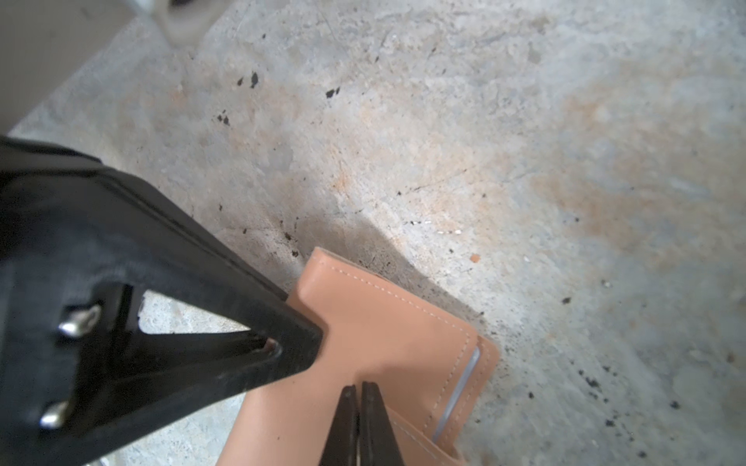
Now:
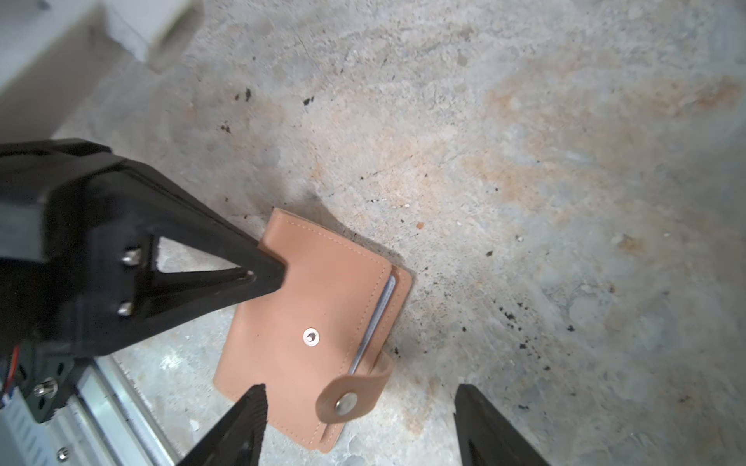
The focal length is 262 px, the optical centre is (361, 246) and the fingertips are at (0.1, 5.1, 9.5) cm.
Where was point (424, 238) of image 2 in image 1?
[479, 275]
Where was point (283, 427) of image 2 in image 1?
out of view
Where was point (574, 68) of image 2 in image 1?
[681, 75]
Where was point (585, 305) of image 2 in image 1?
[694, 375]
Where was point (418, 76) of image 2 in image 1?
[476, 72]
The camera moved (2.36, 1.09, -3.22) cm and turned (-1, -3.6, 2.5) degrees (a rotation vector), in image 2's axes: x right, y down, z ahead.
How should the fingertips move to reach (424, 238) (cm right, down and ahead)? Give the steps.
Same point in image 1: (479, 275)
Lens distortion: small
With the camera's turn undone = (479, 275) rotated by (1, 3.6, -2.5) degrees = (500, 266)
Disparity in x = 500 − 424 = 76 px
Pixels from centre = 500 − 361 = 139 px
Depth = (focal length × move right − pixels from centre × move ahead) / disparity = (262 × 2.36 − 139 × (-3.22)) / 76 = (618.32 − (-447.58)) / 76 = 1065.9 / 76 = 14.0 cm
Right of the camera = (x − centre x) × depth / focal length = (424 − 361) × 14.0 / 262 = 3.4 cm
Down from the camera = (y − centre y) × depth / focal length = (238 − 246) × 14.0 / 262 = -0.4 cm
Offset = (right, down, depth) − fingertips = (3.4, -0.4, 14.0) − (0.1, 5.1, 9.5) = (3.3, -5.5, 4.5) cm
Between the fingers? no
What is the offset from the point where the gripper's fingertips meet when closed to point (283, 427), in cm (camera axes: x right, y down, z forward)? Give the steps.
Same point in image 1: out of view, so can't triangulate
Depth by eye ≈ 14.7 cm
Right of the camera ≈ -4.4 cm
Down from the camera ≈ 9.4 cm
Offset = (right, down, depth) − fingertips = (-4.4, 9.4, 14.7) − (0.1, 5.1, 9.5) = (-4.5, 4.3, 5.2) cm
Between the fingers? no
